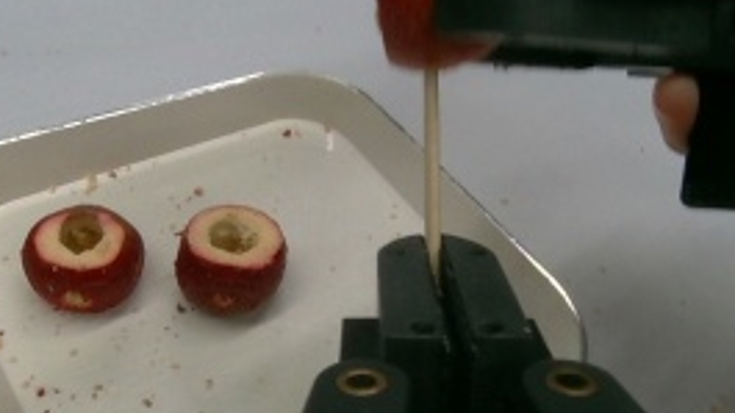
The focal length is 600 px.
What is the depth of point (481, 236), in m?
0.201
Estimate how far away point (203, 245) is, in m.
0.159
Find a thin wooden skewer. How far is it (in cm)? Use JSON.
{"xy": [431, 70], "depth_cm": 9.7}
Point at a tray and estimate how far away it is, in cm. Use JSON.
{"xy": [117, 392], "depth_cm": 15.1}
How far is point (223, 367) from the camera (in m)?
0.161
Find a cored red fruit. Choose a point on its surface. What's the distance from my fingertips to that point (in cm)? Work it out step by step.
Where the fingertips would meet: at (420, 292), depth ≈ 11.4 cm
Cored red fruit: at (84, 245), depth ≈ 15.8 cm
Forward = object depth - fingertip depth = 15.8 - 11.4 = 4.4 cm
Right of the fingertips ≈ -8.5 cm
Down from the fingertips ≈ -0.9 cm
Total distance = sqrt(forward^2 + right^2 + down^2) = sqrt(4.4^2 + (-8.5)^2 + (-0.9)^2) = 9.6 cm
